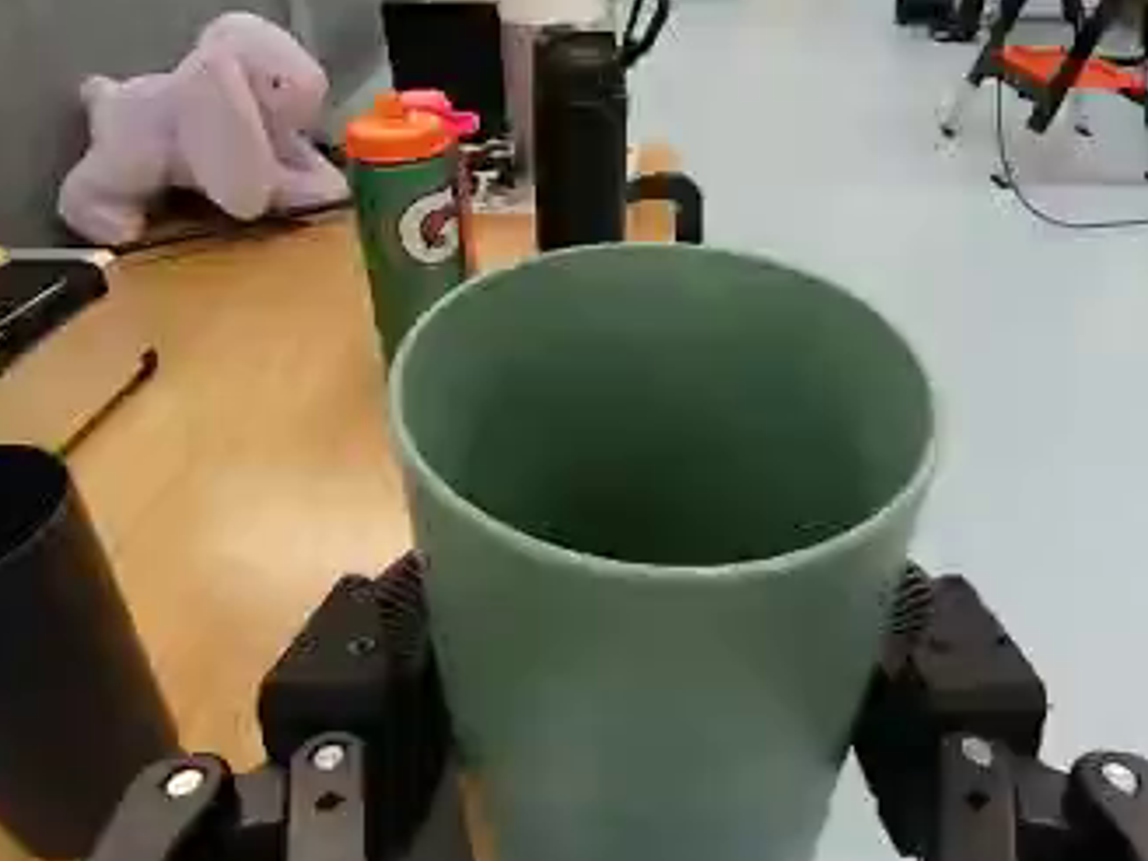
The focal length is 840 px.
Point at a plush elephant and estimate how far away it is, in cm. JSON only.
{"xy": [218, 127], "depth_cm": 81.7}
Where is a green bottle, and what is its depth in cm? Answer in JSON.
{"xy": [411, 215], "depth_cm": 57.5}
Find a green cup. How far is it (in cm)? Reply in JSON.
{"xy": [670, 449], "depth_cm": 17.0}
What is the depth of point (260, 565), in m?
0.502
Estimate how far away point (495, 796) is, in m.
0.130
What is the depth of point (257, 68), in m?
0.826
